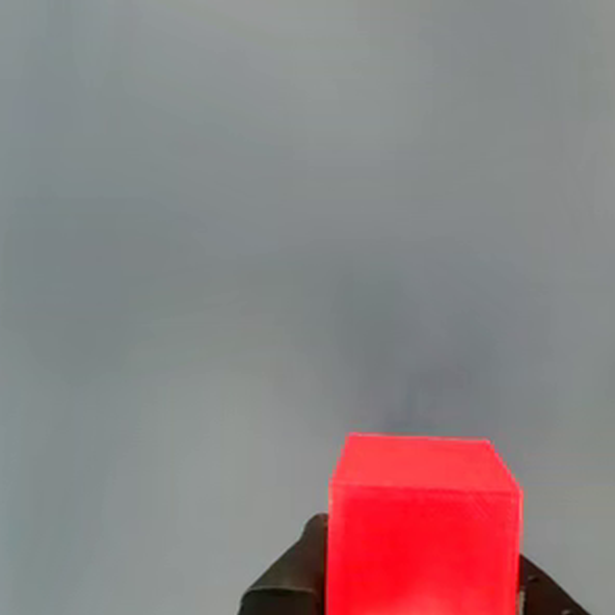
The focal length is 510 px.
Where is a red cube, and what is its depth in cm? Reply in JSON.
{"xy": [424, 510], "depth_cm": 9.8}
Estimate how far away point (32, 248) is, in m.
0.172
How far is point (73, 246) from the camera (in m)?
0.173
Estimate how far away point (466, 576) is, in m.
0.099
